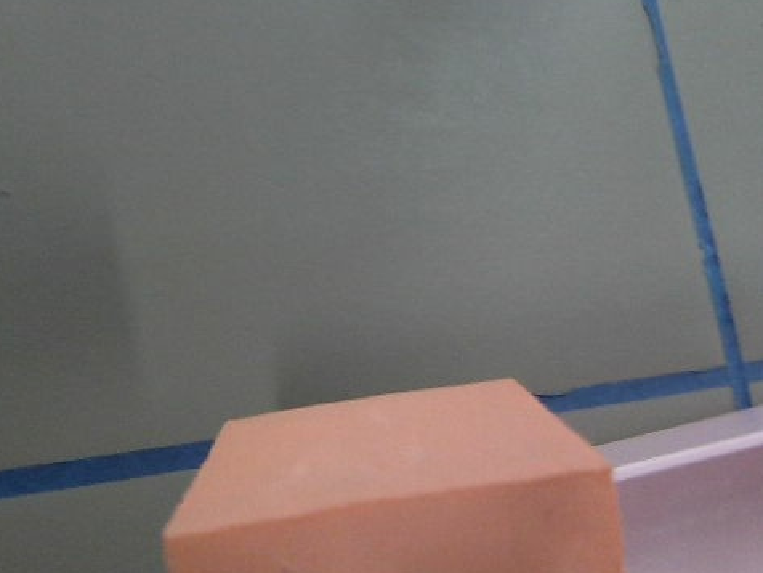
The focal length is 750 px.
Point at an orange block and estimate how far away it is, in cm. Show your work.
Position in the image: (446, 495)
Edges: (186, 493), (614, 493)
Size in pixels = 614 - 186 = 428 px
Actual size: about 9.0 cm
Depth = focal length * actual size / size in pixels = 750 * 9.0 / 428 = 15.8 cm
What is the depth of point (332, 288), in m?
0.319
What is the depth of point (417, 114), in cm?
35.1
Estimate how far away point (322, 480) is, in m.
0.158
